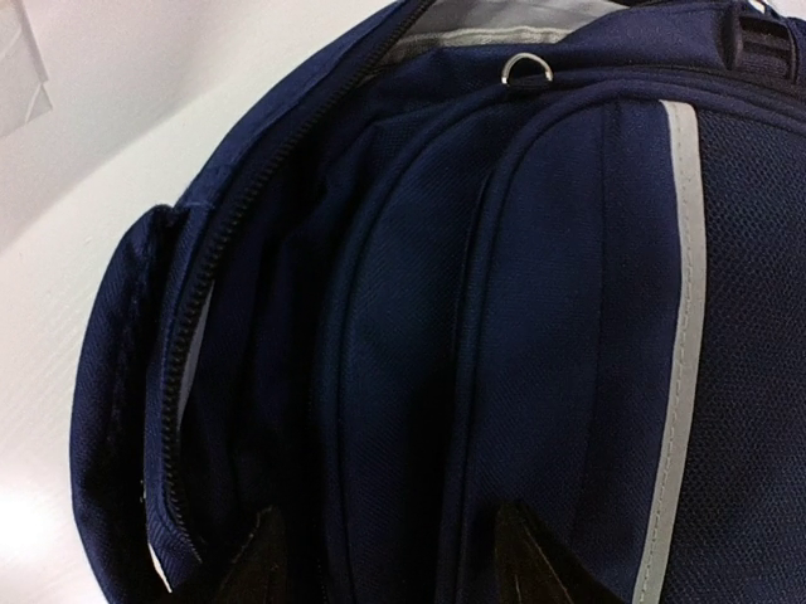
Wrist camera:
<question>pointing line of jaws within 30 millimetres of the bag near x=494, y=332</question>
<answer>No.</answer>
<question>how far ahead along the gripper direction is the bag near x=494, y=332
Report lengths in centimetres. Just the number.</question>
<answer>2.4</answer>
